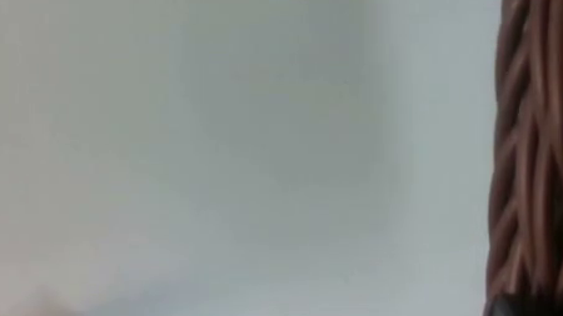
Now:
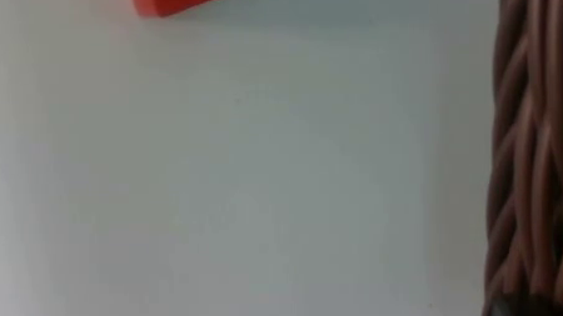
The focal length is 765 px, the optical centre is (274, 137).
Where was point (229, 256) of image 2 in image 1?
out of view
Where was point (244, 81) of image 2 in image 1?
out of view
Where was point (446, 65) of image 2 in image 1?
out of view
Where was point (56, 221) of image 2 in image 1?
out of view
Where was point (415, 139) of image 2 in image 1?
out of view
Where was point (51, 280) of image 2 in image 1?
out of view
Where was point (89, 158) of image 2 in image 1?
out of view
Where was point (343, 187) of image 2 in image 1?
out of view
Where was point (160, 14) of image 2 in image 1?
out of view
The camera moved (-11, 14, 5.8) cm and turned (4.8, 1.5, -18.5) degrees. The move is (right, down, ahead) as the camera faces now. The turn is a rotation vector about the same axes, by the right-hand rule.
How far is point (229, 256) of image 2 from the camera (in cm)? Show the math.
In image 1: out of view, so can't triangulate
Depth by eye ≈ 27.0 cm
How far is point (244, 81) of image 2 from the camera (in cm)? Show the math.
In image 1: out of view, so can't triangulate
Depth by eye ≈ 26.3 cm
